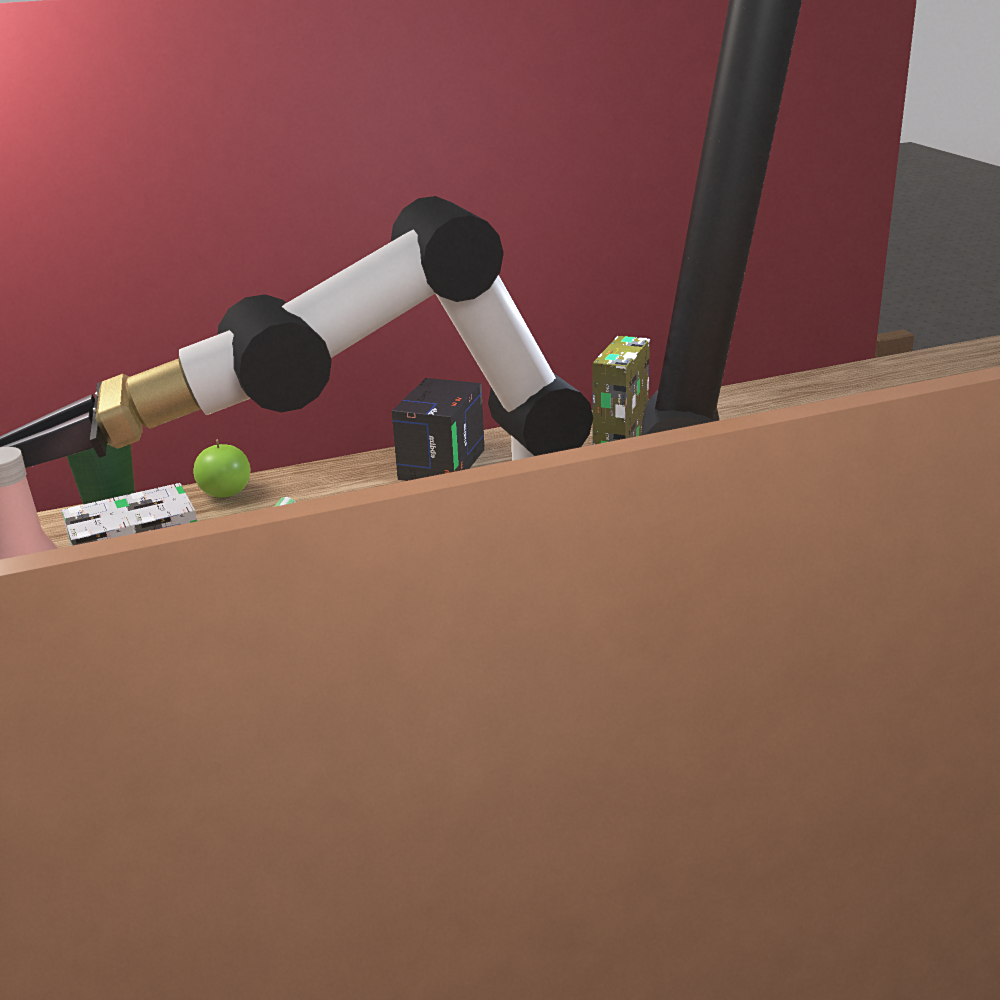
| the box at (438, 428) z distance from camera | 1.38 meters |
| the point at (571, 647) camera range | 0.85 meters |
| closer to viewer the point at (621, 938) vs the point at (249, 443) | The point at (621, 938) |
